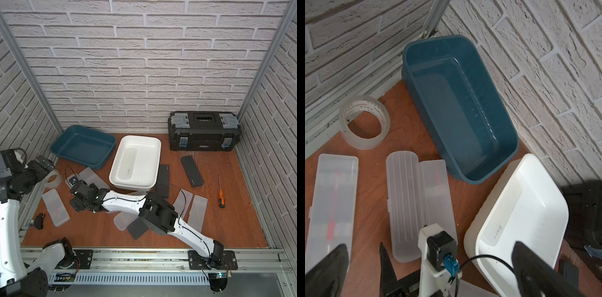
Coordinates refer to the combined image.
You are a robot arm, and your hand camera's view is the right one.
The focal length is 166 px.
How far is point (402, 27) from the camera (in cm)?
43.7
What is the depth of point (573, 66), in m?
0.424
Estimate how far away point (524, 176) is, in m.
0.542
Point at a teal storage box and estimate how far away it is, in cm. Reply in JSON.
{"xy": [455, 107], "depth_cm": 50.0}
